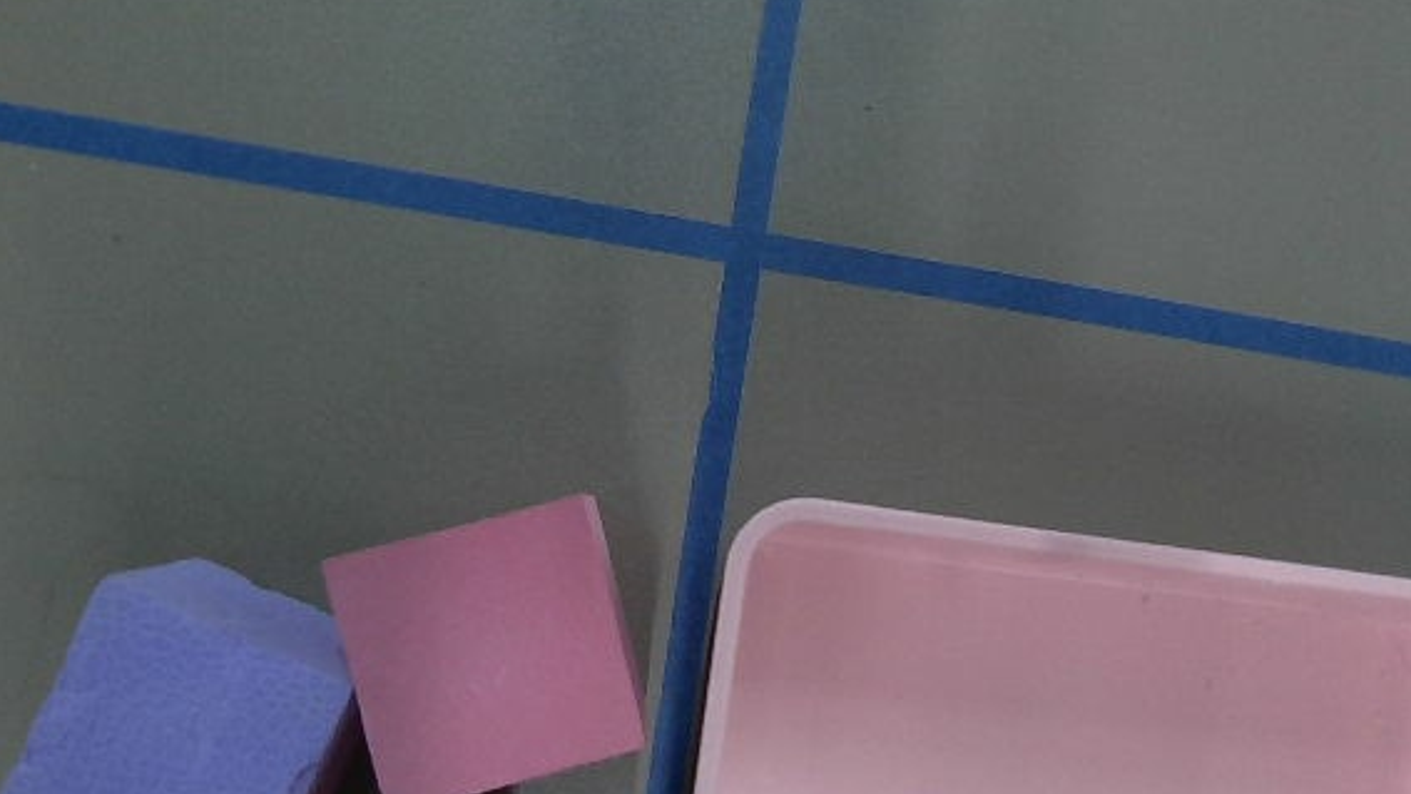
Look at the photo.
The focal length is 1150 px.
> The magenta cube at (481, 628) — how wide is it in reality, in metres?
0.061 metres, roughly.
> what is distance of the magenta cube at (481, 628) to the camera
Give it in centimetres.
I'd estimate 25.8 centimetres.
